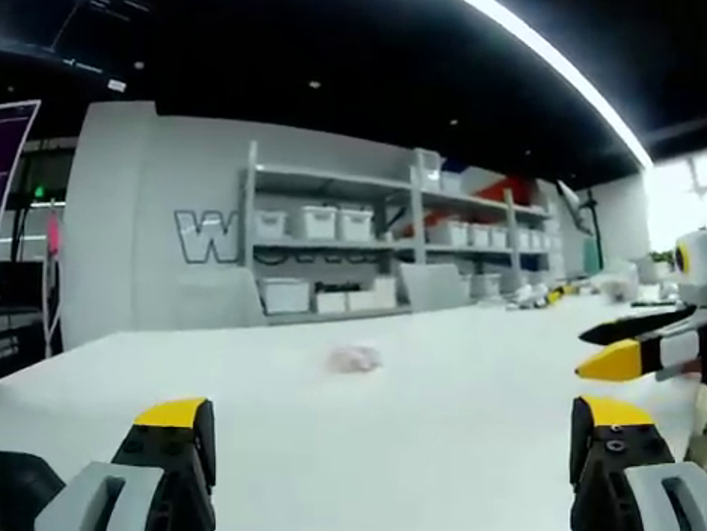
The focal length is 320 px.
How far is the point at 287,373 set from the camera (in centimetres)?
42.1

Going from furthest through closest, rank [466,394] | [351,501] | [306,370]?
[306,370] → [466,394] → [351,501]

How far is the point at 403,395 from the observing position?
305 mm

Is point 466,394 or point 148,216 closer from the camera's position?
point 466,394

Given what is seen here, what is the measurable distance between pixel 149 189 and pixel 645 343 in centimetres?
243.8

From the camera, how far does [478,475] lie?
0.470 ft

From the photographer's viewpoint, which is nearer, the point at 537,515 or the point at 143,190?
the point at 537,515

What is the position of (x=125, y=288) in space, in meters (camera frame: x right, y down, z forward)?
(-1.474, 0.140, 1.660)

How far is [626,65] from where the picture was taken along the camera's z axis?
2.016 m

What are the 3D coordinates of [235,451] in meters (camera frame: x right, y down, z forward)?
(-0.087, 0.129, 0.187)

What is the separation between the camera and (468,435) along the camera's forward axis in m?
0.198

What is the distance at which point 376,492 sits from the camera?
14.1 centimetres

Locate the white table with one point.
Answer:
[401,430]

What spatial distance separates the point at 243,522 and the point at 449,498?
0.106 metres

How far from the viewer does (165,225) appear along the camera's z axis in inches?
74.88

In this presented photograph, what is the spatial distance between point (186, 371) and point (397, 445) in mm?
350

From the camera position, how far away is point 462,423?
0.221 metres

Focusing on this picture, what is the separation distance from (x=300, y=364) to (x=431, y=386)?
224mm
